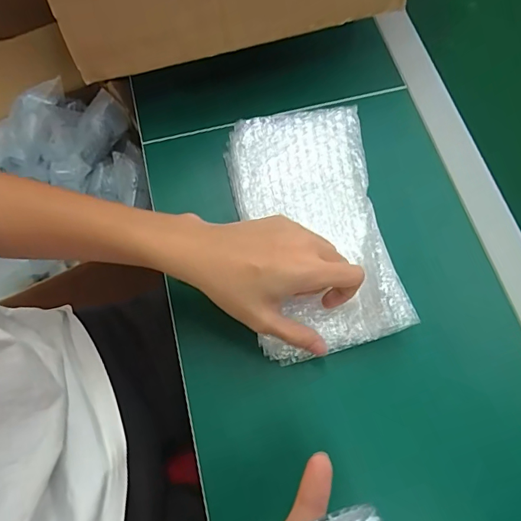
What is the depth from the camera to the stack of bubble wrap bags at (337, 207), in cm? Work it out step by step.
Edge pixels: (283, 113), (352, 347)
Actual span across the view ≈ 21.9 cm
Span in pixels = sqrt((352 - 283)^2 + (347 - 113)^2) = 244 px
Focal length ≈ 430 px
Depth = focal length * actual span / span in pixels = 430 * 21.9 / 244 = 38.6 cm
